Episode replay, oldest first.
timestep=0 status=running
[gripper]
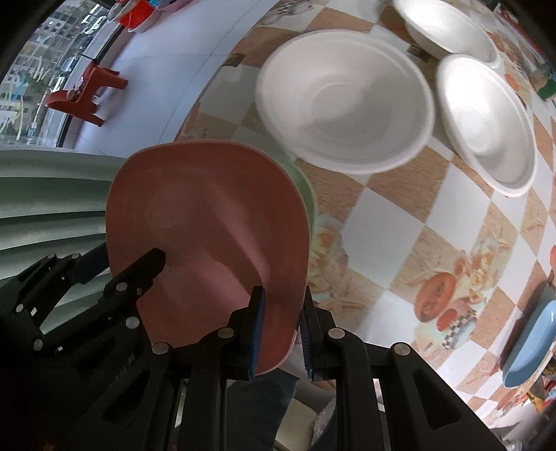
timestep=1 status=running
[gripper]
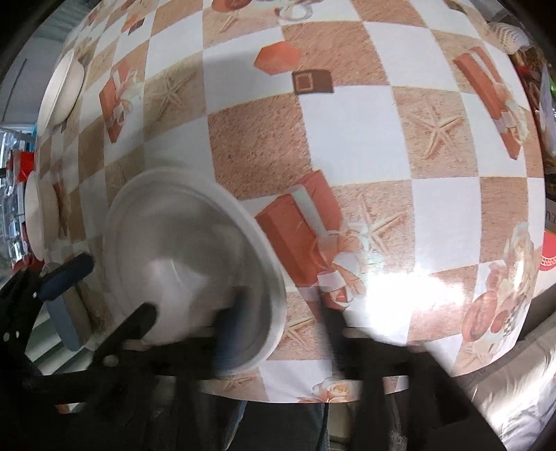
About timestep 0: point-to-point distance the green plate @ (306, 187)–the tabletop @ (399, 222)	89 millimeters
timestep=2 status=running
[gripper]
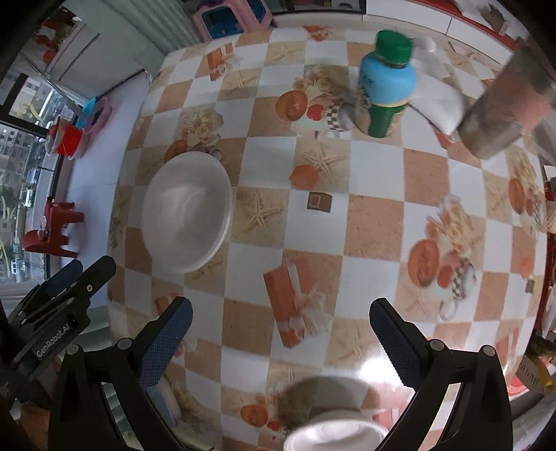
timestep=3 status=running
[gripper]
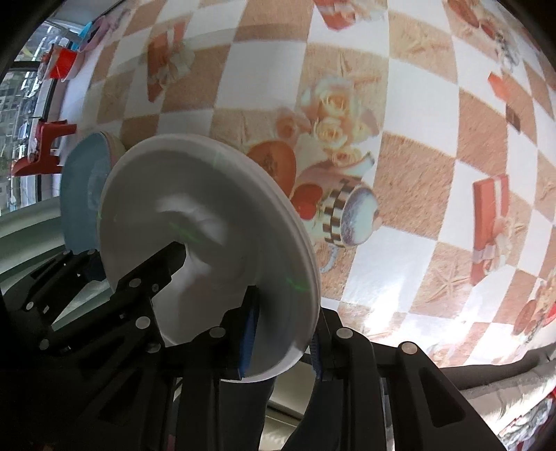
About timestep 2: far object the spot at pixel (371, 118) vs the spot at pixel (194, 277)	the spot at pixel (194, 277)
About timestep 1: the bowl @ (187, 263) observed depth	104 millimeters
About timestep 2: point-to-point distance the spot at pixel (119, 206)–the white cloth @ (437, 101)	472 millimeters
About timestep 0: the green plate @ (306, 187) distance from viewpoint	183 millimeters
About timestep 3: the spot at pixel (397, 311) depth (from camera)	130 millimeters
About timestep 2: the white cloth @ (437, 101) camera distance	164 millimeters
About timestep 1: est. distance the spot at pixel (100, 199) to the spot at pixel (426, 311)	217 millimeters
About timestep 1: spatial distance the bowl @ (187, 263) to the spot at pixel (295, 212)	61 millimeters
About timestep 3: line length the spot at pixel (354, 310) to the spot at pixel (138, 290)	136 millimeters
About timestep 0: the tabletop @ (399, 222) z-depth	167 millimeters
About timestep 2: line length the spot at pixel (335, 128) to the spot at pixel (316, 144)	30 millimeters
